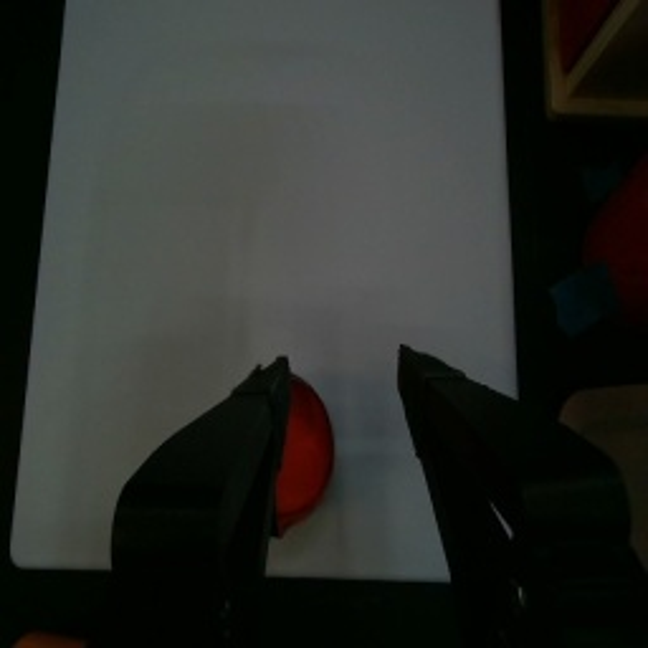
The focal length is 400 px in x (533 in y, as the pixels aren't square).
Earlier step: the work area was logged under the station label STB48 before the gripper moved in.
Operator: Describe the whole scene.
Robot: Two dark gripper fingers reach over a white rectangular board on a dark surface, and a shiny red rounded object lies partly hidden behind the left finger. Along the right side are part of a wooden box or frame, a red object, some blue pieces and a pale item. The lighting is dim.
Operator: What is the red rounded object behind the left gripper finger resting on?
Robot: On the white board.
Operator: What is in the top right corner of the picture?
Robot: It is part of a light wooden box or frame with something red inside.
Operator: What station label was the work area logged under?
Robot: The work area was logged under the station label STB48.
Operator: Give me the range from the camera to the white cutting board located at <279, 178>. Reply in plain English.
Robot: It's about 237 mm away.
